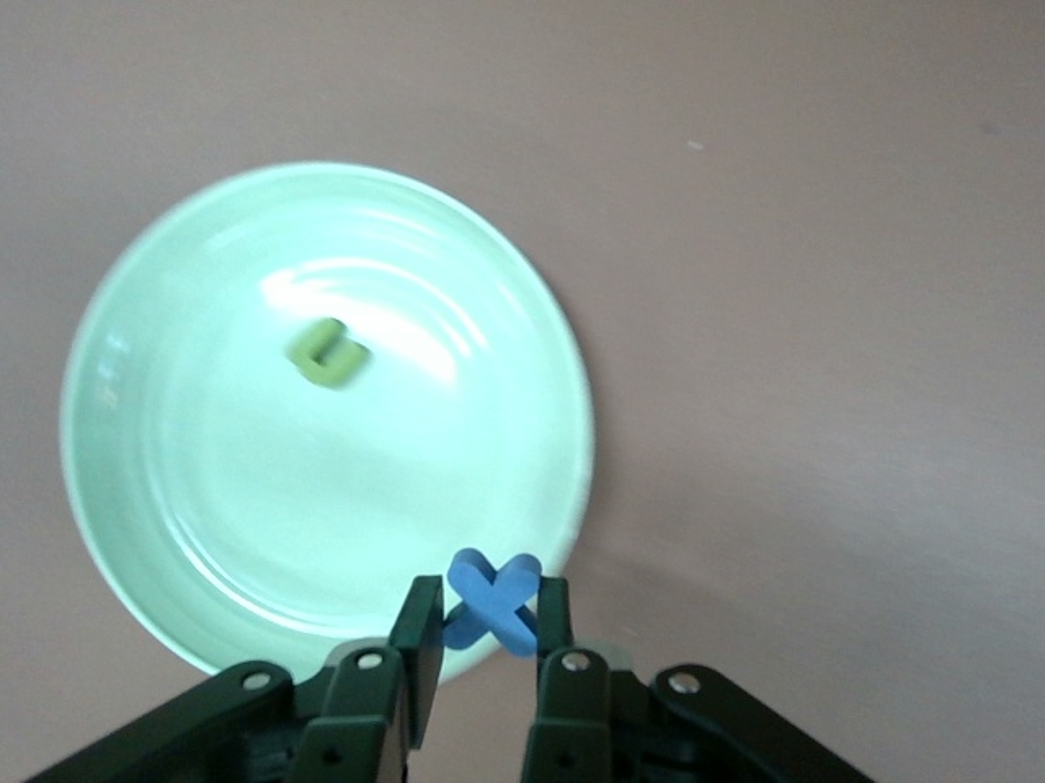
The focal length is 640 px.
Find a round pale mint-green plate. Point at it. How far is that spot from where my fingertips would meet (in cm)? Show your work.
Where the fingertips would meet: pixel (488, 637), depth ≈ 16.4 cm
Round pale mint-green plate: pixel (263, 506), depth ≈ 25.6 cm
Ahead = object depth − fingertip depth = 25.6 − 16.4 = 9.2 cm
Right of the fingertips ≈ -9.7 cm
Down from the fingertips ≈ -1.8 cm
Straight-line distance = √(ahead² + right² + down²) = √(9.2² + (-9.7)² + (-1.8)²) = 13.5 cm
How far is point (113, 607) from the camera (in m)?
0.265
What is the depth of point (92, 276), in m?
0.264
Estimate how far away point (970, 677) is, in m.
0.241
